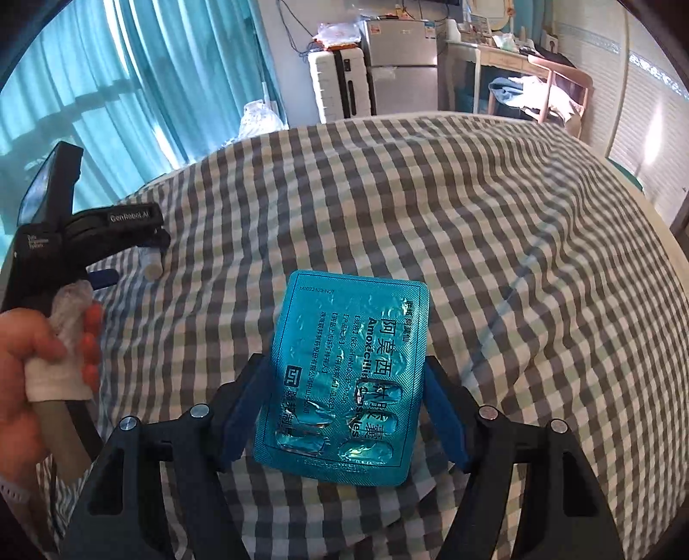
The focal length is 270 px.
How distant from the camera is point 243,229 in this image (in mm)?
194

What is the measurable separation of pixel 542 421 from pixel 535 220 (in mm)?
150

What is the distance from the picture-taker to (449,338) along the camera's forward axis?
13.5 cm

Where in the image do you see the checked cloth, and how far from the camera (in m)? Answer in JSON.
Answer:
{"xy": [473, 215], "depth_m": 0.174}

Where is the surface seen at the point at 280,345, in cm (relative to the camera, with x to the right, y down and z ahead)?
(-2.7, 2.5, 11.0)

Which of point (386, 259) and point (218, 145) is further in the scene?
point (218, 145)

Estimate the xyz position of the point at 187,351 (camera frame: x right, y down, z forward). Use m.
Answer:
(-0.102, 0.041, 0.148)

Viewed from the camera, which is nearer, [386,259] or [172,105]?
[386,259]

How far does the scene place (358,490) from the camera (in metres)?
0.101

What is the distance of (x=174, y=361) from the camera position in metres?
0.146

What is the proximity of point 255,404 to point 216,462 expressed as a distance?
0.032 meters

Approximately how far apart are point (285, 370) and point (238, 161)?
0.205 metres

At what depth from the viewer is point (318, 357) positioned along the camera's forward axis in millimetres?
106

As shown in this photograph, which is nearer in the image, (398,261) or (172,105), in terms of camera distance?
(398,261)

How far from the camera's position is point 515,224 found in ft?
0.547

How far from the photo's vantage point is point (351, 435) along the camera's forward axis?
9.2 centimetres

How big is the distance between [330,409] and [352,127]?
0.241 metres

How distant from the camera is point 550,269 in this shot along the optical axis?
0.142 meters
